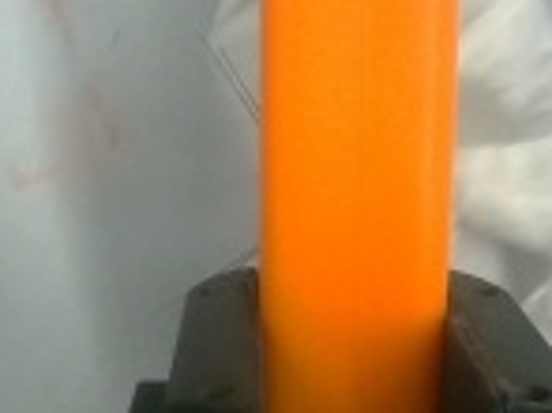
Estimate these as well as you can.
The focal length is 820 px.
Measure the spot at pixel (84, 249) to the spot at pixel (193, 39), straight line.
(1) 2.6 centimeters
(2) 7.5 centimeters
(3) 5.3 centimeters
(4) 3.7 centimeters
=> (3) 5.3 centimeters
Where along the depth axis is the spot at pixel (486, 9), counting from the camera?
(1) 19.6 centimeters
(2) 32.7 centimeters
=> (1) 19.6 centimeters
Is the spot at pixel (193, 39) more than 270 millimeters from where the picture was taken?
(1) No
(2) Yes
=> (1) No
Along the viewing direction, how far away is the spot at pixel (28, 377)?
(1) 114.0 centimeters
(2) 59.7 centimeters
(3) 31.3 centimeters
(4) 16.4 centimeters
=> (4) 16.4 centimeters
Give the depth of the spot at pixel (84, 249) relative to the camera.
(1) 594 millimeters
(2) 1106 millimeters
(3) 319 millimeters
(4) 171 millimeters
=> (4) 171 millimeters
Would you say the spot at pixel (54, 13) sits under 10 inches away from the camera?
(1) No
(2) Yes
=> (2) Yes
